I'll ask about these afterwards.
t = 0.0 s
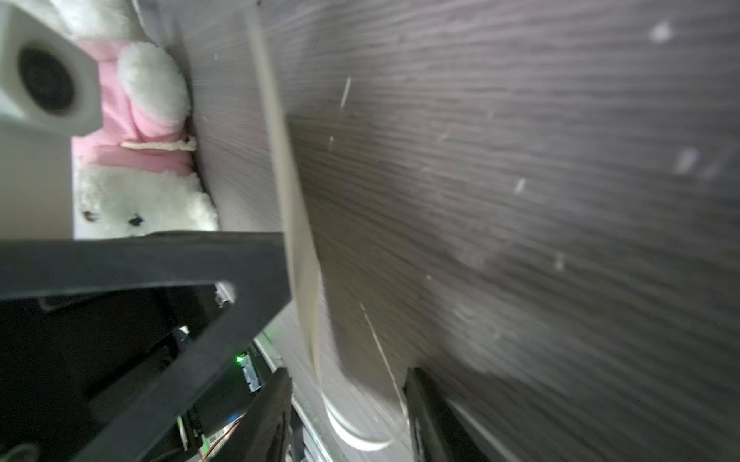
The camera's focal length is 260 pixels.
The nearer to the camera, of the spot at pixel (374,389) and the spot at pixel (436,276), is the spot at pixel (436,276).
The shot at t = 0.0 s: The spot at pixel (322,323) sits 14 cm from the camera.
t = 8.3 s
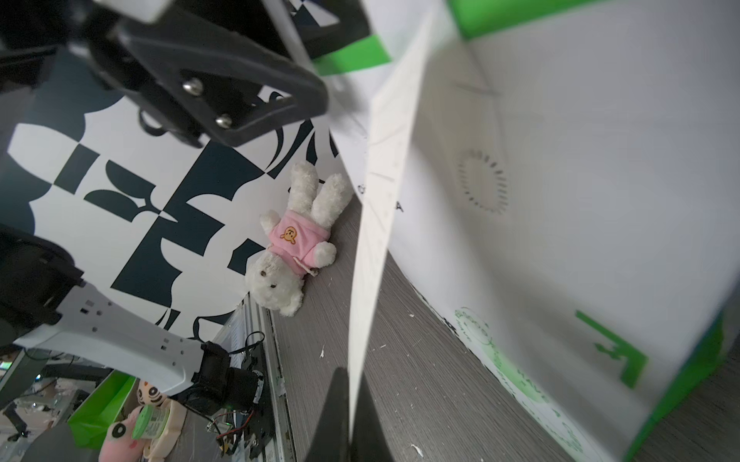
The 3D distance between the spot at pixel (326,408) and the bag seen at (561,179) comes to 8 cm.
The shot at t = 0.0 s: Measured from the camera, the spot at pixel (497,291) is 6 cm away.
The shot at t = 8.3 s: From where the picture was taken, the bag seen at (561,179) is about 6 cm away.
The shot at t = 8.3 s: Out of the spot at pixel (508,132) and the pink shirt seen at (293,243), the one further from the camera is the pink shirt seen at (293,243).
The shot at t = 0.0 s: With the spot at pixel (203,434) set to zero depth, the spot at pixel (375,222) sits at -16 cm.
